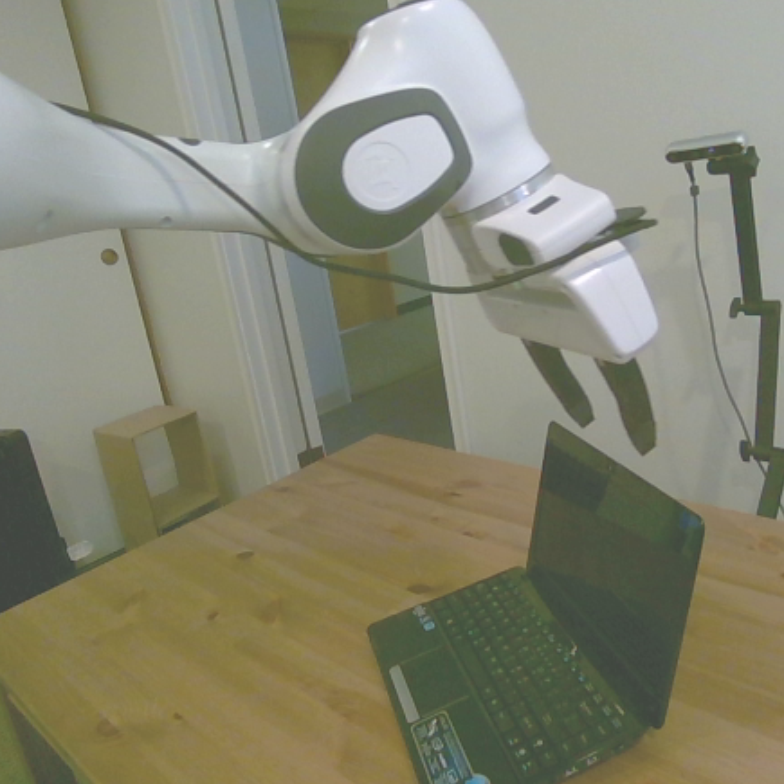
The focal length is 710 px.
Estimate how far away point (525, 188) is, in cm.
47.4
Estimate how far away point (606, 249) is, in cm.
45.2
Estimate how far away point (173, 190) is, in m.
0.476
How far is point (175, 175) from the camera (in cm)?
47.6
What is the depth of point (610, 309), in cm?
44.9
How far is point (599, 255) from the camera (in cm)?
45.0
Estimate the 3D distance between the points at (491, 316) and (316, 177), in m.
0.242
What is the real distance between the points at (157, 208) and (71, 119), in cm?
7.3
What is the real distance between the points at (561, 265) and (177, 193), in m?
0.261
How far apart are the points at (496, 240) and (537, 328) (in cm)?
9.9
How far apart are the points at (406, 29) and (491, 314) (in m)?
0.250
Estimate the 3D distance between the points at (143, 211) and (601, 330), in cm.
30.9
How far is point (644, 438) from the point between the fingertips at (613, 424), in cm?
4.8
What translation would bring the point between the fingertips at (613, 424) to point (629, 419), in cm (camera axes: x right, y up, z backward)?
0.1, 1.0, 5.9
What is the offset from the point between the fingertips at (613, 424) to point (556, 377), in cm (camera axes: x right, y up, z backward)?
-4.6, 3.8, -1.8
